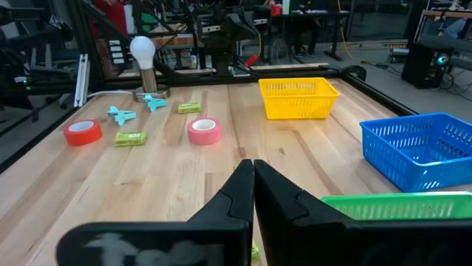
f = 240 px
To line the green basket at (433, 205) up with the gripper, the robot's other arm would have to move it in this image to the left.
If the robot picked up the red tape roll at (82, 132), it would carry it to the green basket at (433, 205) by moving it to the right in the frame.
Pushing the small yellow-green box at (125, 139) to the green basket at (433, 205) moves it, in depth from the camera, closer
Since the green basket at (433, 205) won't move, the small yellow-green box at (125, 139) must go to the right in the image to meet it.
